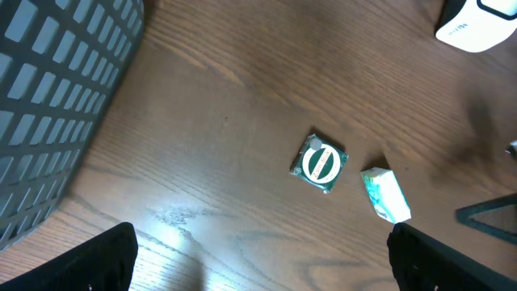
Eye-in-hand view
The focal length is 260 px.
Width across the green packet, please.
A: 299 mm B: 108 mm C: 65 mm D: 180 mm
C
closer to camera: the grey slatted basket or the green packet?
A: the grey slatted basket B: the green packet
A
I'd like to know the distance between the green packet at (320, 161) and the grey slatted basket at (70, 40).
A: 311 mm B: 983 mm C: 1748 mm D: 553 mm
A
